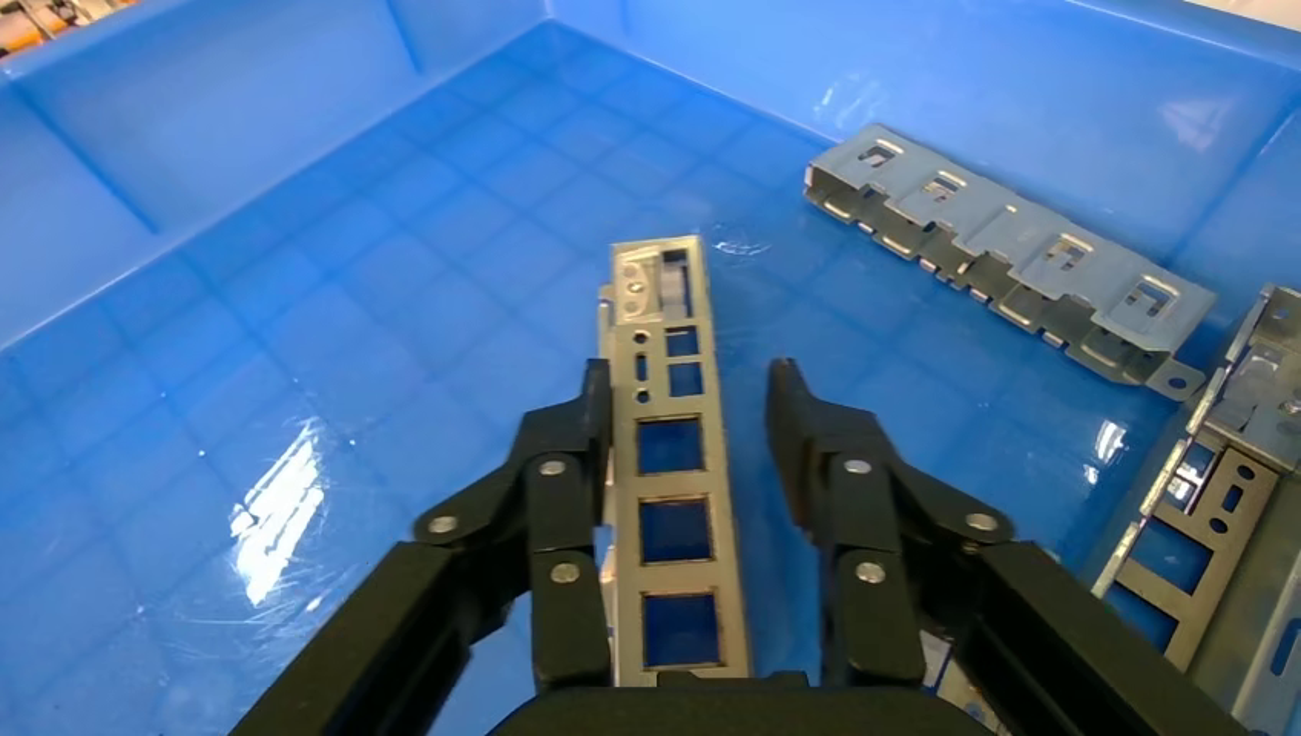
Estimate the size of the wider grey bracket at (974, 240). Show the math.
Real size: about 11.0 cm
Edges: (815, 159), (1180, 345)
Apparent size = sqrt((1180 - 815)^2 + (345 - 159)^2) = 410 px
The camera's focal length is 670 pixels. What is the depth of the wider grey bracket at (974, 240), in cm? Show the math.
Depth = focal length * real size / apparent size = 670 * 11.0 / 410 = 18.0 cm
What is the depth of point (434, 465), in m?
0.185
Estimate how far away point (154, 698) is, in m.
0.158
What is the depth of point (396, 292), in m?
0.221
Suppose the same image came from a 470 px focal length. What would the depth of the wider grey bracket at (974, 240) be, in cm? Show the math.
Depth = focal length * real size / apparent size = 470 * 11.0 / 410 = 12.6 cm
